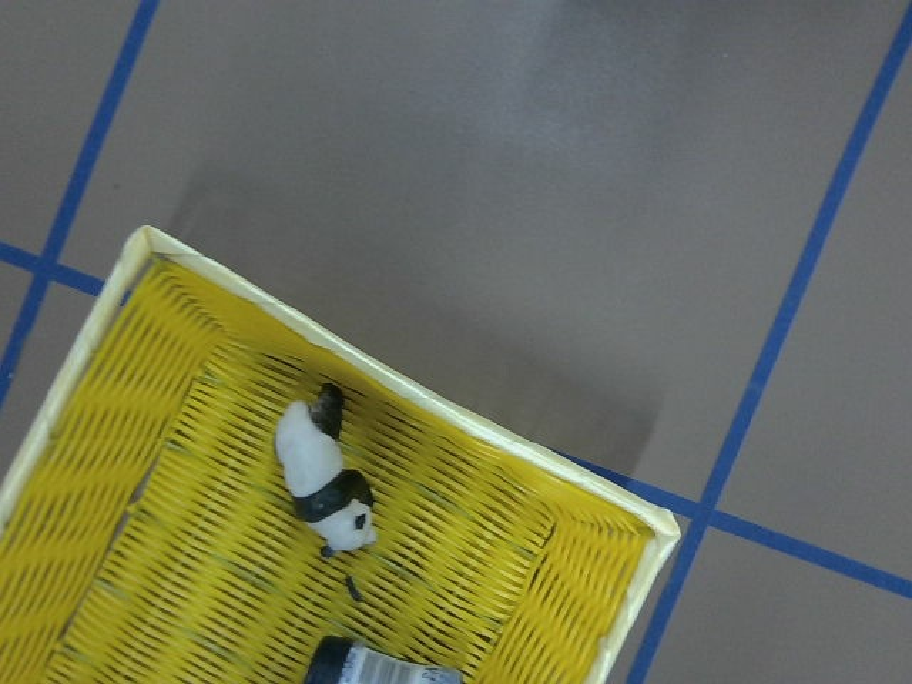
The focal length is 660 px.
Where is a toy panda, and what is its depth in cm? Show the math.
Location: (334, 498)
Endpoints: (303, 402), (348, 551)
Apparent size = √((348 - 303)² + (551 - 402)²) = 156 px
Physical size ≈ 7.9 cm
Distance = focal length × physical size / apparent size = 660 × 7.9 / 156 = 33.4 cm
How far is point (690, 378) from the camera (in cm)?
36.5
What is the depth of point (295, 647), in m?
0.36
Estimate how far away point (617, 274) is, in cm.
36.3
